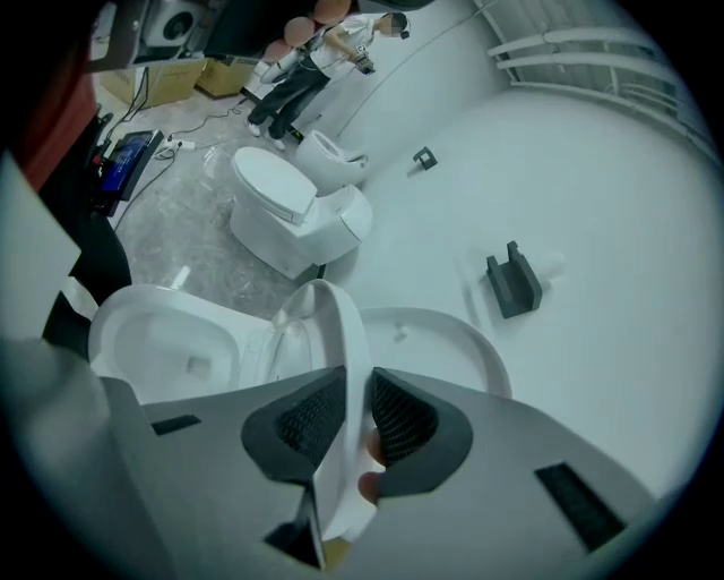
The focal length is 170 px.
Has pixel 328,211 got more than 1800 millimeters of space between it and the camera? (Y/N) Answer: N
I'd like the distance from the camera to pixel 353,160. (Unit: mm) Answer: Looks like 1315 millimeters.
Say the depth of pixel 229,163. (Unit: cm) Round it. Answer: Pixel 229,163 sits about 84 centimeters away.
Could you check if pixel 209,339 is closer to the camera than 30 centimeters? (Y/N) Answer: N
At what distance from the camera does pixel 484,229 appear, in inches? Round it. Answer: It's about 21 inches away.
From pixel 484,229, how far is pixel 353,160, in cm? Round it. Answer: About 130 centimeters.
